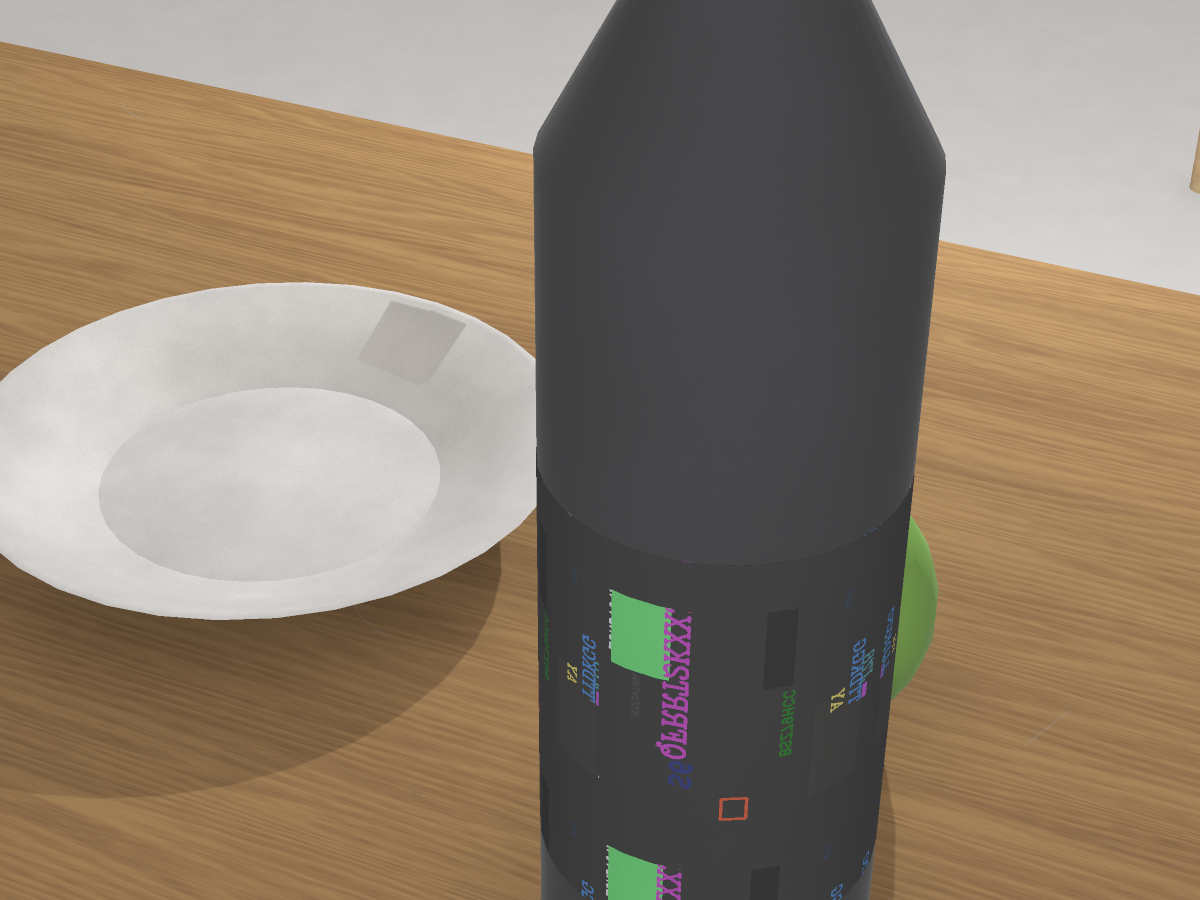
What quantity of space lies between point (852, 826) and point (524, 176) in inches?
19.05

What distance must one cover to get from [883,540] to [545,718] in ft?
0.334

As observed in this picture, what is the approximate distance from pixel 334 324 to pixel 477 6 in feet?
6.723

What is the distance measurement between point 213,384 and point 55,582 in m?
0.146

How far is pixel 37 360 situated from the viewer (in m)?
0.797

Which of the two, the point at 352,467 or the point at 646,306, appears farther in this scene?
the point at 352,467

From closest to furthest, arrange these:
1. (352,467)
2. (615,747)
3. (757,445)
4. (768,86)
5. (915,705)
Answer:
(768,86) < (757,445) < (615,747) < (915,705) < (352,467)

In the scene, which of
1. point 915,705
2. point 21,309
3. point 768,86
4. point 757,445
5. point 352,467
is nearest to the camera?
point 768,86

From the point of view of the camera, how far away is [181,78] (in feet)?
8.632

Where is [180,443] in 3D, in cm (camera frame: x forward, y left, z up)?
(78.8, 14.9, 0.2)

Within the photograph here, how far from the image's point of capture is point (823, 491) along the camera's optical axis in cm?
47.5

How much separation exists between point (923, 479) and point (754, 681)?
0.965 ft

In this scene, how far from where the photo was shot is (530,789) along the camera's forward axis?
64.7cm

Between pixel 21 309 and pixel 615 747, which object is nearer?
pixel 615 747

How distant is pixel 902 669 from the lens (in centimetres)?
63.8

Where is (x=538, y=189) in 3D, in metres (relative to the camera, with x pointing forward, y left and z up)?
(0.467, 0.013, 0.055)

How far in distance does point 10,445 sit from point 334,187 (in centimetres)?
24.3

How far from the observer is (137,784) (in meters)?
0.648

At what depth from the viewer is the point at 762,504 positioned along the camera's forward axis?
0.472 meters

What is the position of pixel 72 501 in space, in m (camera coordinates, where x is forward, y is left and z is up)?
(0.752, 0.179, -0.017)

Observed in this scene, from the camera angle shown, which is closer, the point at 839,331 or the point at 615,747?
the point at 839,331

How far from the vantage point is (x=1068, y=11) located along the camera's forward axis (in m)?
2.816

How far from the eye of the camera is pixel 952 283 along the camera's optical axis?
0.895 meters
